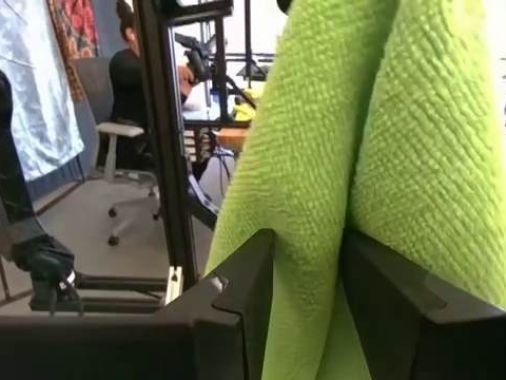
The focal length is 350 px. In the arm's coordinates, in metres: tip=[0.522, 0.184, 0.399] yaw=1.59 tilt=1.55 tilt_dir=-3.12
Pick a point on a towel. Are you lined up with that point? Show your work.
Towel: pixel (310, 263)
Going straight down, the gripper lands at: (316, 246)
Offset right in the picture ≈ -0.002 m
Offset up in the picture ≈ -0.010 m
Picture right, in the arm's axes = (cos(yaw), sin(yaw)) = (cos(1.59), sin(1.59)) = (-0.019, 1.000)
Picture up, in the arm's axes = (-sin(yaw), cos(yaw)) = (-1.000, -0.019)
Move = offset right · picture right + offset up · picture up = -0.002 · (-0.019, 1.000) + (-0.010) · (-1.000, -0.019) = (0.010, -0.002) m
Goal = tip + move = (0.522, 0.184) + (0.010, -0.002) = (0.532, 0.182) m
Distance to move = √(0.010² + (-0.002)²) = 0.010 m
Lined up (within 0.02 m)? 0.010 < 0.02, so yes
